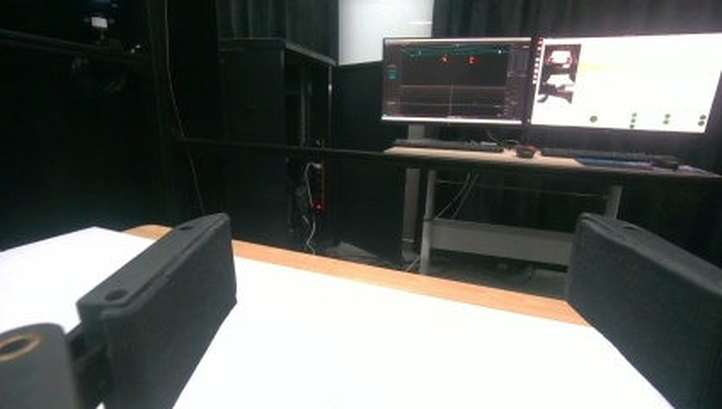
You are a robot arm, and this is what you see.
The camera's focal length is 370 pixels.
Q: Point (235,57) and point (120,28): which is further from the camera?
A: Point (235,57).
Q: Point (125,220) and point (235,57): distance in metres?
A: 0.9 m.
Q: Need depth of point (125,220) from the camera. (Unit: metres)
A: 1.3 m.
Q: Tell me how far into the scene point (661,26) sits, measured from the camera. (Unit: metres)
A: 1.8 m.
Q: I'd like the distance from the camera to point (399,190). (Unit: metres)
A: 2.2 m.
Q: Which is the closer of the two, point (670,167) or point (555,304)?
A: Point (555,304).
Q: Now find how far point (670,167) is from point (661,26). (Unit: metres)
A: 1.0 m.
